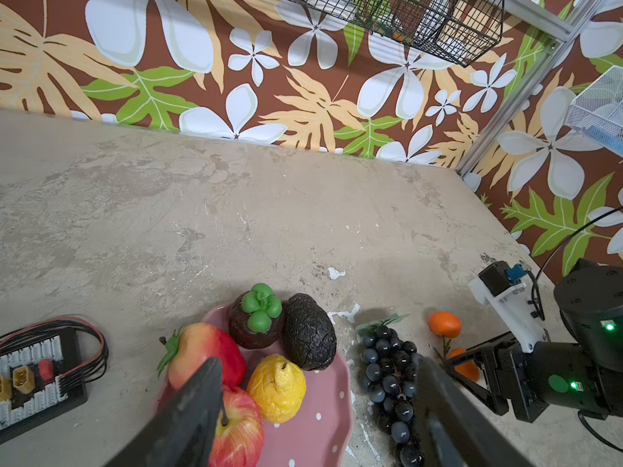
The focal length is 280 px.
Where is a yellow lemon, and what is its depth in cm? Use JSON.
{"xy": [278, 384], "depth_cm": 25.2}
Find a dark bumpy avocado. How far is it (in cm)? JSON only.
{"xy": [308, 331], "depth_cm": 29.3}
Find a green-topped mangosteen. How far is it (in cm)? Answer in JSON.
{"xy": [256, 319], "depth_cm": 28.0}
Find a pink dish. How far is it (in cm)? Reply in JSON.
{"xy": [310, 440], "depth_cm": 27.7}
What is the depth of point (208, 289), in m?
0.355
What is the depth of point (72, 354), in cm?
25.4
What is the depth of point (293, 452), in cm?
26.7
